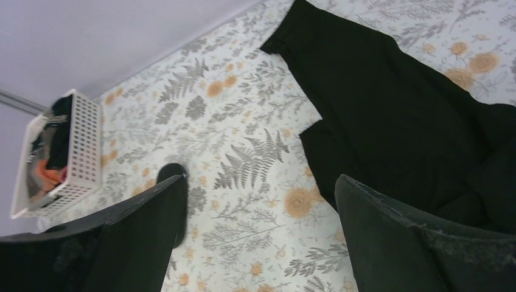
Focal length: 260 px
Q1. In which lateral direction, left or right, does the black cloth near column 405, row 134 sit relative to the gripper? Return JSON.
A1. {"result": "right"}

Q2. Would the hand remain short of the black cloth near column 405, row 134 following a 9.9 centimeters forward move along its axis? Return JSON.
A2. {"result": true}

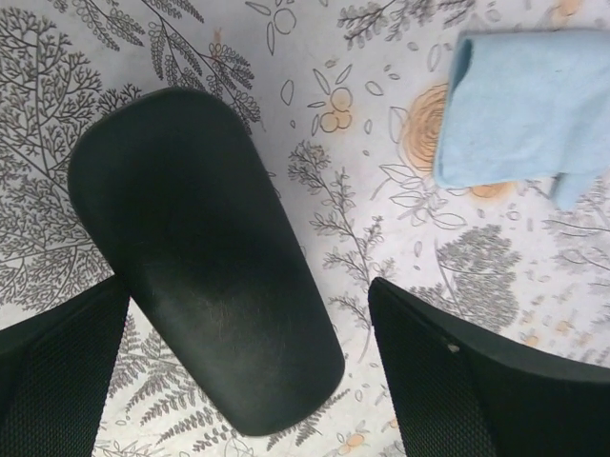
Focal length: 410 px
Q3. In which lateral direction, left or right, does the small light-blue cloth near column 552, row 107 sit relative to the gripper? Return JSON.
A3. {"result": "right"}

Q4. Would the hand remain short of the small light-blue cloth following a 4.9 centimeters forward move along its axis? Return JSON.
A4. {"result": true}

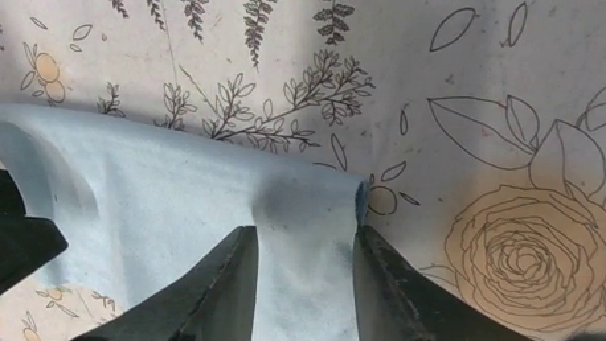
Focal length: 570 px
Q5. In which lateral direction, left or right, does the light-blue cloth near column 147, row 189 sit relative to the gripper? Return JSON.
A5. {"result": "left"}

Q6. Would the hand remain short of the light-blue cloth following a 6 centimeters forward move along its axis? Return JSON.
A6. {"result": false}

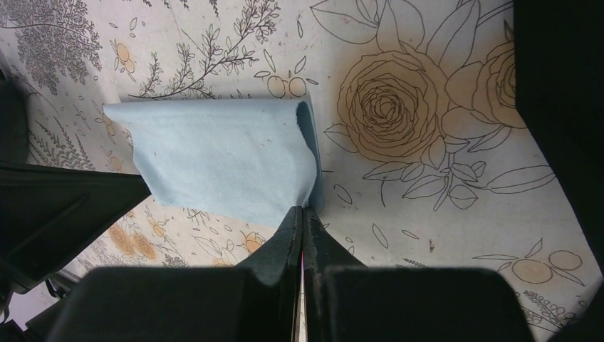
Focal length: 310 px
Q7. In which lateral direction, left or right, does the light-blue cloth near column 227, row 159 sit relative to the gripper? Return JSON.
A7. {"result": "left"}

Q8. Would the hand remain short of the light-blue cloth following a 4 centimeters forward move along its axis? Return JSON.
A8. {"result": false}

